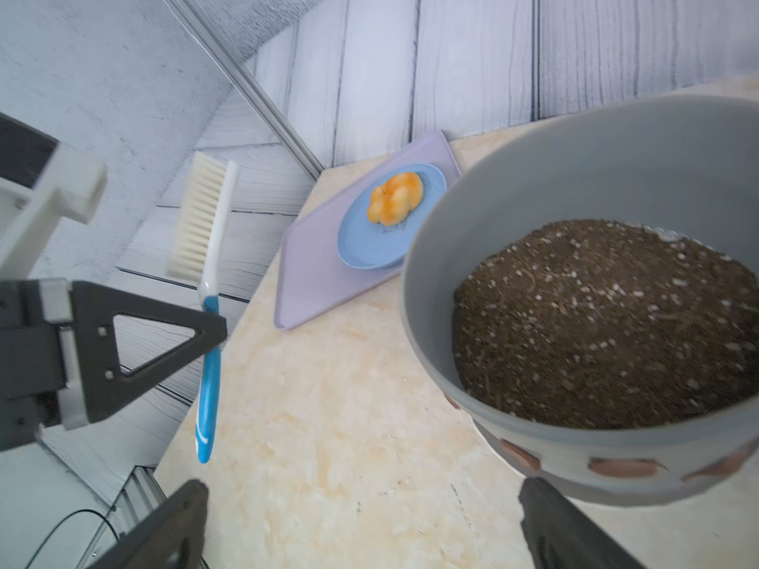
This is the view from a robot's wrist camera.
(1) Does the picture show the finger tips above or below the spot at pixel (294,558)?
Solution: above
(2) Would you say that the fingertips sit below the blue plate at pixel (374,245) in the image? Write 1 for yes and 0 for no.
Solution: 1
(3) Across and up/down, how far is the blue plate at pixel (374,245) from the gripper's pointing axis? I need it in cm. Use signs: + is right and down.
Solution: [1.5, 6.7]
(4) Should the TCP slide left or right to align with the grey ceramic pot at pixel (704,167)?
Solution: right
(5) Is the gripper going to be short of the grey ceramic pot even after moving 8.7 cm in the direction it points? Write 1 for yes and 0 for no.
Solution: 1
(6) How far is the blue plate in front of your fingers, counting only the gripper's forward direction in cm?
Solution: 42.7
